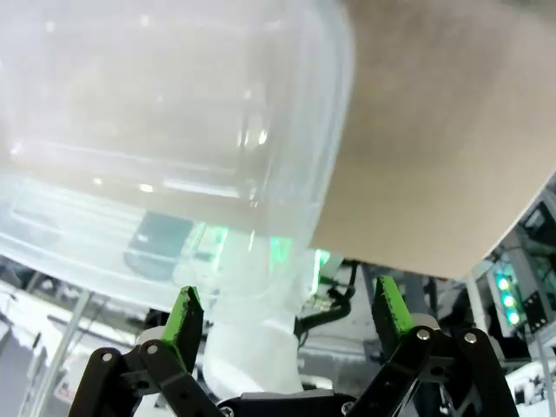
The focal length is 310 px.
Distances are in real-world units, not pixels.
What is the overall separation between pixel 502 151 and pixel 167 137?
253 millimetres

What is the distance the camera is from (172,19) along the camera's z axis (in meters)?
0.160

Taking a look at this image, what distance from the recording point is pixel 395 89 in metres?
0.178

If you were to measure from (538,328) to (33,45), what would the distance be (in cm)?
157.1

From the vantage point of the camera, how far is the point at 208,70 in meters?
0.183

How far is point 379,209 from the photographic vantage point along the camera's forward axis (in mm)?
247

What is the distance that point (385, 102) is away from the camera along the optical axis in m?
0.185

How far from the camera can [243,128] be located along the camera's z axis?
21.0 cm

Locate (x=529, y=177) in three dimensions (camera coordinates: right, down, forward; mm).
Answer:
(208, -31, 202)

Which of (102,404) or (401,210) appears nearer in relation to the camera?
(102,404)

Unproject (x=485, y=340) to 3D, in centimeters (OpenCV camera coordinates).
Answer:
(7.4, 4.5, 9.0)

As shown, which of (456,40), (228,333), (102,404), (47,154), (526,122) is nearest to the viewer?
(102,404)

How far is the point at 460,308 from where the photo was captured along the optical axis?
5.802ft

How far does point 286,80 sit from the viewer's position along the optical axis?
0.601 ft

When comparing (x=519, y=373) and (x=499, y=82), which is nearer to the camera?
(x=499, y=82)

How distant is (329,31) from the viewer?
15.9 cm

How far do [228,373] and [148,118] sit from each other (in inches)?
10.19

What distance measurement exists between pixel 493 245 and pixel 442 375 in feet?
0.738

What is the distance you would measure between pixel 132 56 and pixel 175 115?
0.052 m

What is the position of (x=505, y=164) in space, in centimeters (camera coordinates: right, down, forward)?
(17.6, -3.9, 19.9)

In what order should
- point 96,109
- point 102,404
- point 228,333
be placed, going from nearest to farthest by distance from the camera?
point 102,404 → point 96,109 → point 228,333

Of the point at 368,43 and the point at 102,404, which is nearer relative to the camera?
the point at 102,404

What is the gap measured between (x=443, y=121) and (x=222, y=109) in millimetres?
149
